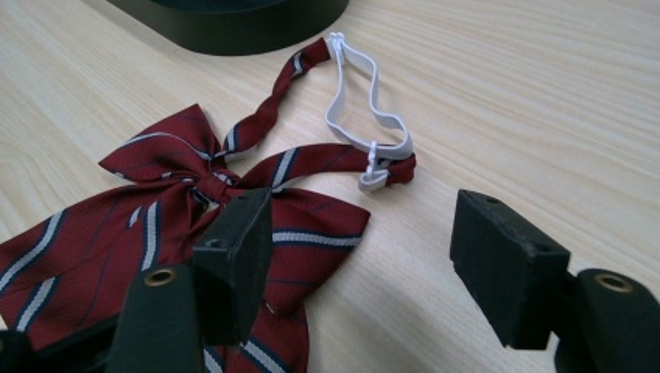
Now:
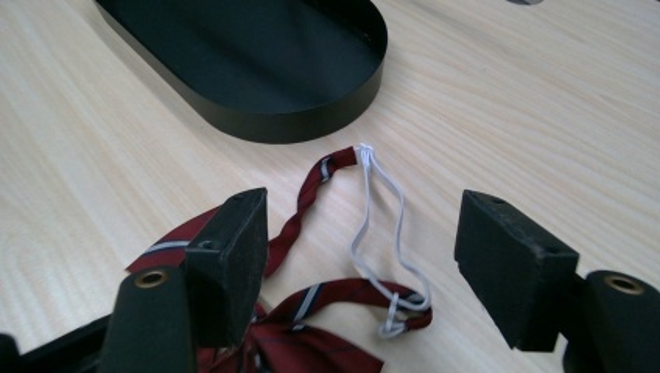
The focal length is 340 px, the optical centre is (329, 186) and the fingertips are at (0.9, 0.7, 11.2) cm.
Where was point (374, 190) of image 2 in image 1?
[350, 79]
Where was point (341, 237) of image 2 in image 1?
[319, 119]
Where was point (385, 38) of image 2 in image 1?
out of view
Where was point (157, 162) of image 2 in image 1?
[131, 82]
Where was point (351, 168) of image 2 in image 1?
[325, 64]
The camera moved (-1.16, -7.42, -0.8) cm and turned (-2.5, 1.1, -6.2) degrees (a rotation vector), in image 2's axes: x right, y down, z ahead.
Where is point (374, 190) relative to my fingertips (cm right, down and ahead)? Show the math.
Match in image 1: (350, 79)
Lens distortion: small
Without the rotation = (350, 79) rotated by (2.5, -1.1, 6.2) degrees = (356, 65)
Disparity in y = 65 - 190 = -125 px
Pixels from centre = 65 - 186 = -121 px
Depth = (focal length * move down - pixels from centre * move ahead) / disparity = (340 * (-7.42) - (-121) * (-0.8)) / (-125) = (-2522.8 - 96.8) / (-125) = -2619.6 / (-125) = 21.0 cm
Right of the camera = (x - centre x) * depth / focal length = (374 - 329) * 21.0 / 340 = 2.8 cm
Down from the camera = (y - centre y) * depth / focal length = (190 - 186) * 21.0 / 340 = 0.2 cm
Offset = (right, down, depth) - fingertips = (2.8, 0.2, 21.0) - (0.9, 0.7, 11.2) = (1.9, -0.5, 9.8) cm
Would closing now pinch that exact spot? no
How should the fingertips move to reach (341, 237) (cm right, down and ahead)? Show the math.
Match in image 1: (319, 119)
Lens distortion: small
Without the rotation = (319, 119) rotated by (2.5, -1.1, 6.2) degrees = (321, 102)
Disparity in y = 102 - 237 = -135 px
Pixels from centre = 102 - 186 = -84 px
Depth = (focal length * move down - pixels from centre * move ahead) / disparity = (340 * (-7.42) - (-84) * (-0.8)) / (-135) = (-2522.8 - 67.2) / (-135) = -2590 / (-135) = 19.2 cm
Right of the camera = (x - centre x) * depth / focal length = (341 - 329) * 19.2 / 340 = 0.7 cm
Down from the camera = (y - centre y) * depth / focal length = (237 - 186) * 19.2 / 340 = 2.9 cm
Offset = (right, down, depth) - fingertips = (0.7, 2.9, 19.2) - (0.9, 0.7, 11.2) = (-0.2, 2.2, 8.0) cm
Would closing now pinch that exact spot? no
